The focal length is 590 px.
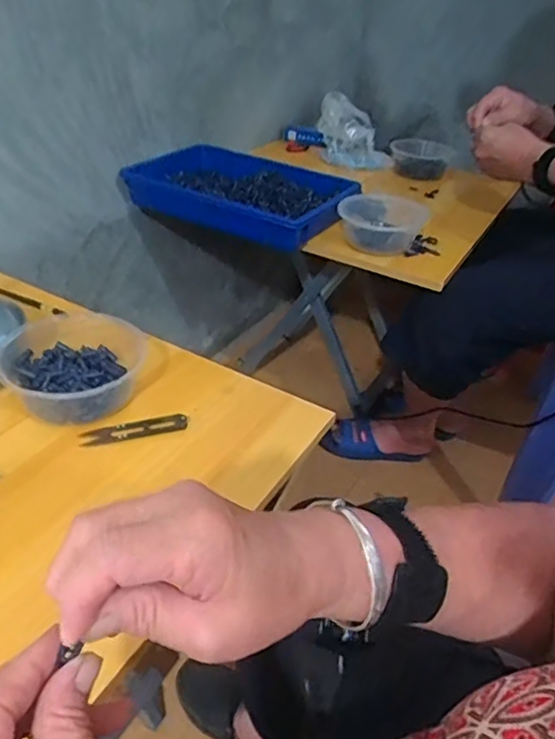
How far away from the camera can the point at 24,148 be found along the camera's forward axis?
0.805m

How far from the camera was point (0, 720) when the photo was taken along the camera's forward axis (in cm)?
19.7

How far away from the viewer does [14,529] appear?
466 mm

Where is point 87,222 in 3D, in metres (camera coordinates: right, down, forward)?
(-0.305, -0.237, 0.948)

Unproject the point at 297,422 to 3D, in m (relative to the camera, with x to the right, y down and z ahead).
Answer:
(0.020, 0.052, 0.586)

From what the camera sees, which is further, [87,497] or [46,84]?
[46,84]

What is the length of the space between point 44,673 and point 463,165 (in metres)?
1.043

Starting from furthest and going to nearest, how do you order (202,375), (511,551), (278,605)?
(202,375)
(511,551)
(278,605)

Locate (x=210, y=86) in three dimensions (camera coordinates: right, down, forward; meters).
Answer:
(-0.114, -0.486, 1.011)

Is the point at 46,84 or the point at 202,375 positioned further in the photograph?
the point at 46,84

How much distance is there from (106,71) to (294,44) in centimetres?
46.8

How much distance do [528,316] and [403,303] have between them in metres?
0.180

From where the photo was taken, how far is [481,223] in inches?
37.78

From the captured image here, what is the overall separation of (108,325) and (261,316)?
31.28 inches

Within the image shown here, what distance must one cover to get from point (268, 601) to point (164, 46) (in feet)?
2.972

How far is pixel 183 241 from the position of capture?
3.728 feet

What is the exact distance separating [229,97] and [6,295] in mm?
577

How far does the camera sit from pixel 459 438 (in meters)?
1.184

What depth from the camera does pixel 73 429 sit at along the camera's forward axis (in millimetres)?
552

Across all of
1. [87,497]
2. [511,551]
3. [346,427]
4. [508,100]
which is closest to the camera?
[511,551]

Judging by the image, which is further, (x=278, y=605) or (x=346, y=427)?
(x=346, y=427)

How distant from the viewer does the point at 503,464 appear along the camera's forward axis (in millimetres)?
1146

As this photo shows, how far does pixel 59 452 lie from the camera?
528 millimetres
